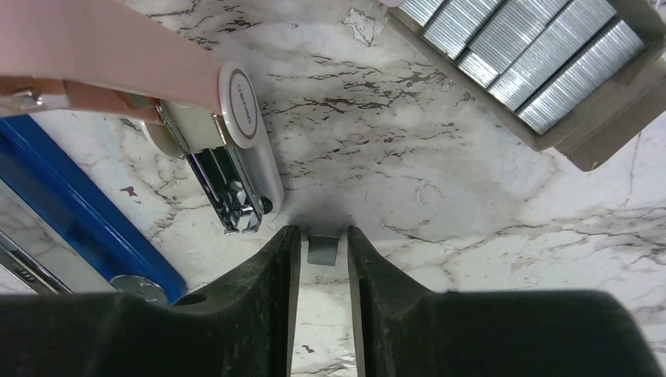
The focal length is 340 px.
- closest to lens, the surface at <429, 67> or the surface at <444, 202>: the surface at <429, 67>
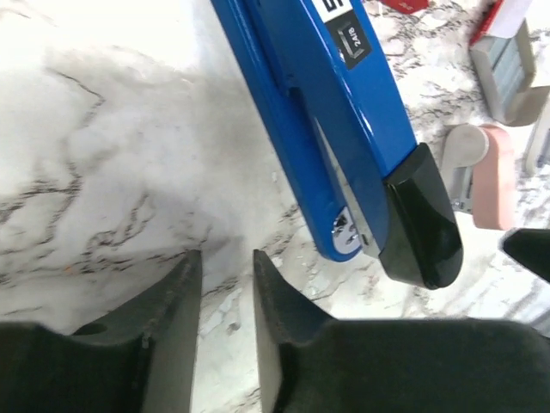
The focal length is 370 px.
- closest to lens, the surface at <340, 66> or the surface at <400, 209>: the surface at <340, 66>
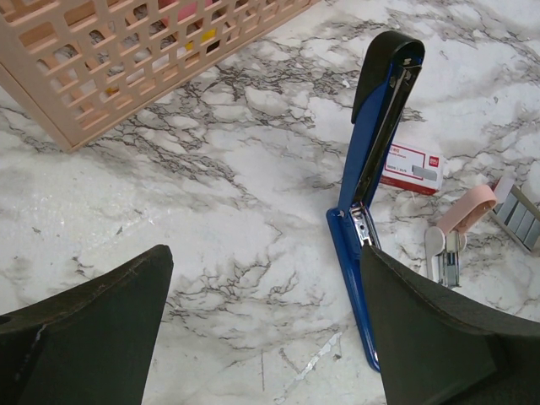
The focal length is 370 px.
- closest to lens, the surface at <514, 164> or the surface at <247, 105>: the surface at <247, 105>
